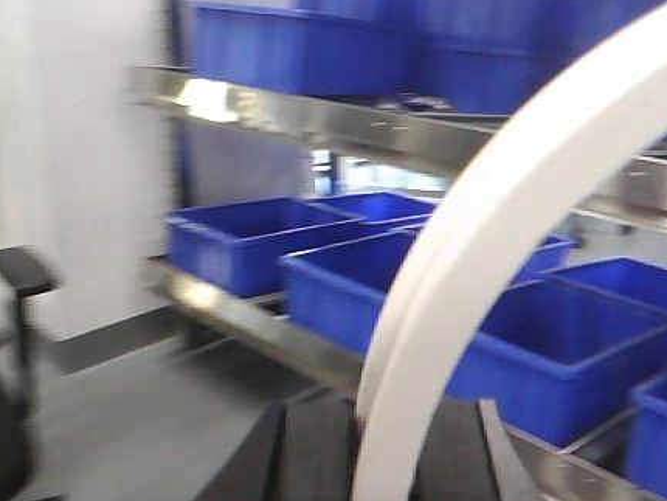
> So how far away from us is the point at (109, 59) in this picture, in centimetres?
Approximately 203.2 cm.
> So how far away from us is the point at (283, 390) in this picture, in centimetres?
Approximately 223.6 cm.
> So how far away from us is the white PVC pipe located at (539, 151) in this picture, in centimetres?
Approximately 7.9 cm.
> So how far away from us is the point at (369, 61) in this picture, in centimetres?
Approximately 172.3 cm.
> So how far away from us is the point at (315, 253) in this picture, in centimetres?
Approximately 180.9 cm.
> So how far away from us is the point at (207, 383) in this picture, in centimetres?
Approximately 227.3 cm.
